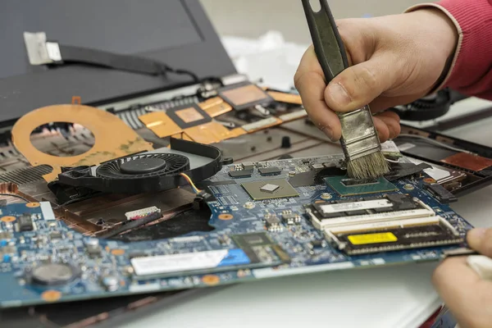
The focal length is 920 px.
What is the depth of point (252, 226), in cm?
45.2
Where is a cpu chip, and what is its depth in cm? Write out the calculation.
Pixel: (270, 189)
Endpoints: (243, 187), (298, 193)
Span in the image = √((298 - 243)² + (193 - 187)²) = 55 px
Real span ≈ 2.9 cm
Distance = focal length · real span / span in the image = 920 · 2.9 / 55 = 48.5 cm
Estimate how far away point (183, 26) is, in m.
0.711
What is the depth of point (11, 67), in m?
0.619
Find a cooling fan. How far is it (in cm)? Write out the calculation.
Pixel: (147, 170)
Endpoints: (52, 189), (220, 158)
Span in the image = √((220 - 52)² + (189 - 158)²) = 171 px
Real span ≈ 8.9 cm
Distance = focal length · real span / span in the image = 920 · 8.9 / 171 = 47.9 cm
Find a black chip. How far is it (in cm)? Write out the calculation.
Pixel: (440, 193)
Endpoints: (425, 184), (455, 201)
Span in the image = √((455 - 425)² + (201 - 184)²) = 34 px
Real span ≈ 1.8 cm
Distance = focal length · real span / span in the image = 920 · 1.8 / 34 = 48.7 cm
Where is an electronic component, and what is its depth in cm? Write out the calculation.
Pixel: (395, 238)
Endpoints: (331, 241), (459, 234)
Span in the image = √((459 - 331)² + (241 - 234)²) = 128 px
Real span ≈ 6.1 cm
Distance = focal length · real span / span in the image = 920 · 6.1 / 128 = 43.8 cm
